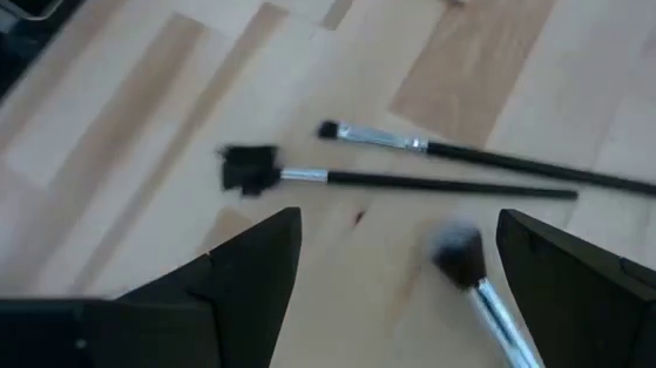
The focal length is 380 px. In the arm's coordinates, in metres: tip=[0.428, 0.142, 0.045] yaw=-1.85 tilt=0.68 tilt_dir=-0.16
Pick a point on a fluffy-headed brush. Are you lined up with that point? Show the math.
Fluffy-headed brush: pixel (465, 259)
Spot straight below the gripper: (403, 240)
Offset right in the picture ~ 0.024 m
Offset up in the picture ~ -0.008 m
Picture right, in the arm's axes = (cos(yaw), sin(yaw)) = (cos(-1.85), sin(-1.85)) = (-0.276, -0.961)
Picture up, in the arm's axes = (-sin(yaw), cos(yaw)) = (0.961, -0.276)
Move = offset right * picture right + offset up * picture up = 0.024 * (-0.276, -0.961) + (-0.008) * (0.961, -0.276) = (-0.014, -0.021) m
Target = tip + move = (0.428, 0.142) + (-0.014, -0.021) = (0.414, 0.121) m
Distance to move = sqrt((-0.014)**2 + (-0.021)**2) = 0.025 m
Lined up (within 0.02 m)? 0.025 >= 0.02, so no
